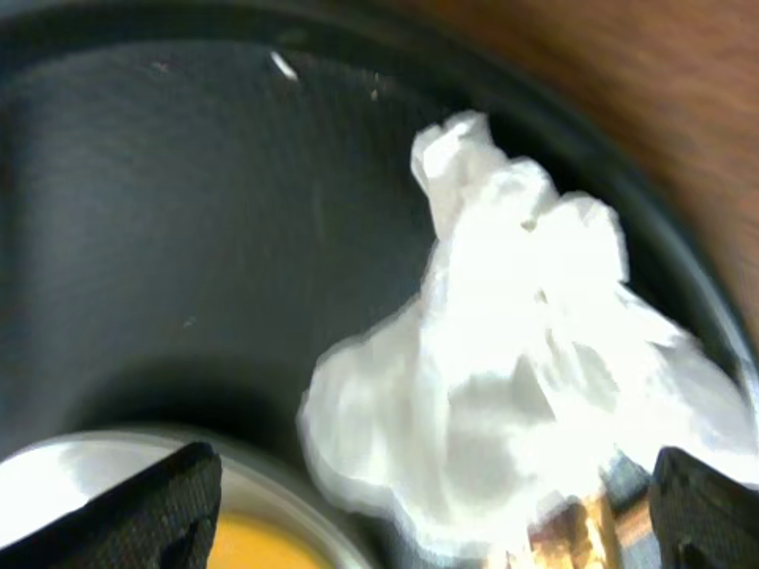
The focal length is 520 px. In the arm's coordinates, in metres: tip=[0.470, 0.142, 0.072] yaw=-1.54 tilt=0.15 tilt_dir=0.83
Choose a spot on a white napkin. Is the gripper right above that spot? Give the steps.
White napkin: pixel (525, 373)
Where the gripper would land: (444, 391)
Error right in the image ≈ 0.019 m
Error up in the image ≈ 0.002 m
Image right, in the arm's axes = (cos(yaw), sin(yaw)) = (cos(-1.54), sin(-1.54)) = (0.031, -1.000)
Image up, in the arm's axes = (-sin(yaw), cos(yaw)) = (1.000, 0.031)
Move = error right · image right + error up · image up = 0.019 · (0.031, -1.000) + 0.002 · (1.000, 0.031) = (0.003, -0.019) m
New position = tip + move = (0.470, 0.142) + (0.003, -0.019) = (0.473, 0.123) m
Distance to move = √(0.003² + (-0.019)²) = 0.019 m
Lined up (within 0.02 m)? 0.019 < 0.02, so yes
